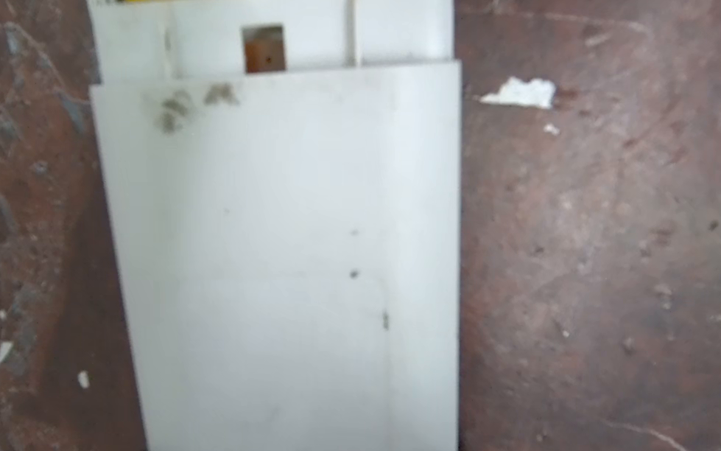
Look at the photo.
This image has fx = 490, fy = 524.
**In this picture, how far from the camera is the spot at (666, 49) (inches)?**
Around 3.2 inches.

**In this picture, how far from the camera is the spot at (129, 378) (inches)?**
Around 3.8 inches.

**In this picture, how far from the camera is the spot at (613, 285) (inches)?**
Around 3.6 inches.

**In this picture, how far from the camera is the spot at (308, 99) (inches)?**
Around 2.6 inches.

**In this picture, how far from the camera is the spot at (169, 27) (inches)?**
Around 2.6 inches.

